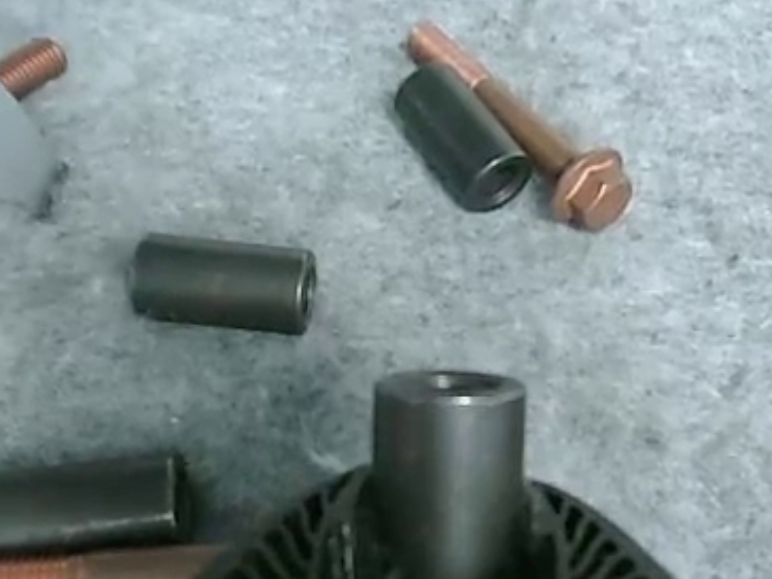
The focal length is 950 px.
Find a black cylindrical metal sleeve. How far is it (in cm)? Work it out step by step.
Location: (191, 281)
Edges: (218, 324), (226, 242)
Apparent size = √((226 - 218)² + (324 - 242)²) = 82 px
True size ≈ 1.6 cm
Distance from the camera = focal length · true size / apparent size = 950 · 1.6 / 82 = 18.5 cm
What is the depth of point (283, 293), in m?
0.184
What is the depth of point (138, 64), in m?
0.232
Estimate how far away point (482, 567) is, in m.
0.116
